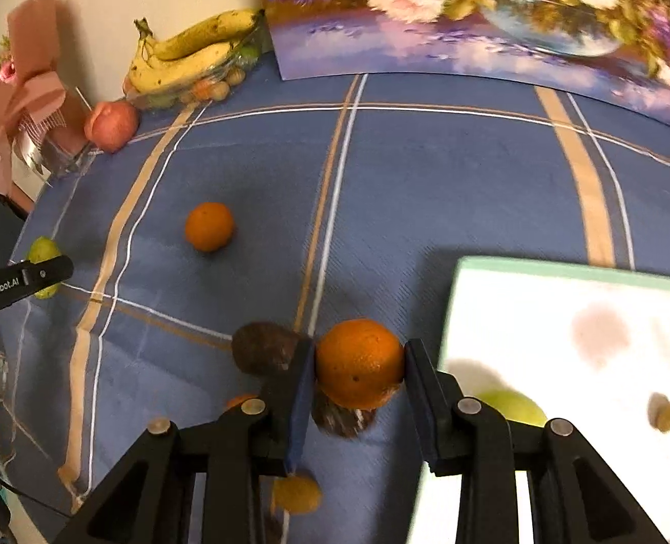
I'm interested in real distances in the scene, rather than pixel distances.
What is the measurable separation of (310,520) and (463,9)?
43.4 centimetres

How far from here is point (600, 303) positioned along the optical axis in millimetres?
155

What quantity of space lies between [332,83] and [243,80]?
0.129m

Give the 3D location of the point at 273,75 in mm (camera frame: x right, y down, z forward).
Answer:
(-81, -245, 333)

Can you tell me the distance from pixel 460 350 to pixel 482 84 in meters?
0.268

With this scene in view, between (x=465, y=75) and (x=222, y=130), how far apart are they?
269 millimetres

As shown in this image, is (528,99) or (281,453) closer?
(281,453)

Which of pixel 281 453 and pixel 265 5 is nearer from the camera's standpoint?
pixel 281 453

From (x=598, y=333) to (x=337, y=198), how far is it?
0.689ft

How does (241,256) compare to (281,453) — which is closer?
(281,453)

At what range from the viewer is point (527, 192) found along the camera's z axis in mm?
195

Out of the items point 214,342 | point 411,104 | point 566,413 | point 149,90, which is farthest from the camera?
point 149,90

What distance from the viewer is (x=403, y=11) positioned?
0.225m

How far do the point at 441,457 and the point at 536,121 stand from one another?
0.960 ft

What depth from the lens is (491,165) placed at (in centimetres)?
21.1

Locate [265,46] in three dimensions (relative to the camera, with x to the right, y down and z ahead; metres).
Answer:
(-0.103, -0.311, 0.347)

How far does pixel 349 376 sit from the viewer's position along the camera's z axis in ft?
0.342

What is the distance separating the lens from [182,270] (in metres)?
0.236

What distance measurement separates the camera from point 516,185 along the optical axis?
200 millimetres

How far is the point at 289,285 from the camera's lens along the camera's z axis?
0.211 m

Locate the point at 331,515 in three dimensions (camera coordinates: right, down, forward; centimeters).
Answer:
(-0.5, 14.5, 14.6)

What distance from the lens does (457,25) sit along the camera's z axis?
223mm

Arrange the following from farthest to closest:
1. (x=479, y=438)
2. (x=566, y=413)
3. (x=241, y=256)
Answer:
(x=241, y=256)
(x=566, y=413)
(x=479, y=438)
